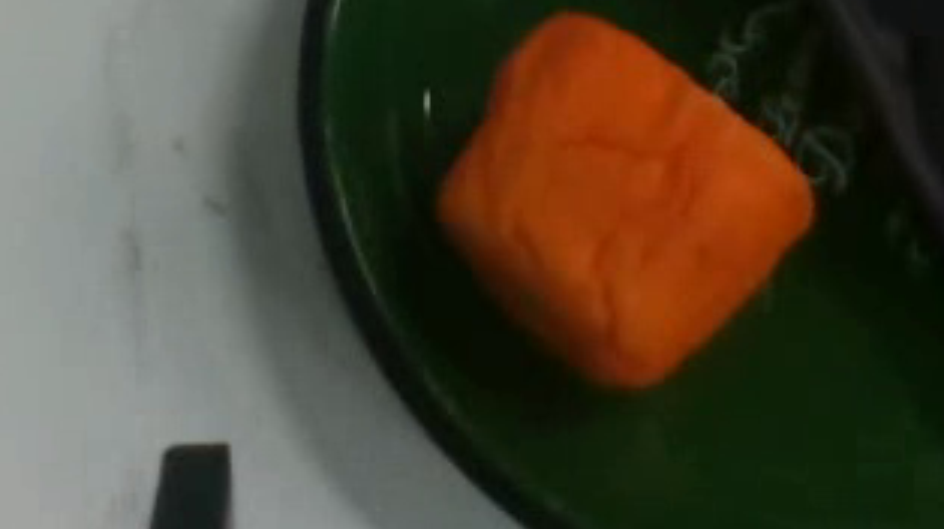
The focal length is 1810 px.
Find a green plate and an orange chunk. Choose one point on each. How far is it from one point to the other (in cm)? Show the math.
Green plate: pixel (825, 491), depth ≈ 34.9 cm
Orange chunk: pixel (617, 205), depth ≈ 32.2 cm
Difference in the image plane ≈ 7.0 cm
Depth difference = 34.9 − 32.2 = 2.7 cm
Distance = √(difference in the image plane² + depth difference²) = √(7.0² + 2.7²) = 7.5 cm
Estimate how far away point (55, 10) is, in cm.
40.4
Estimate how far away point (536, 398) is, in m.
0.354
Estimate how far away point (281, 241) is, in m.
0.379
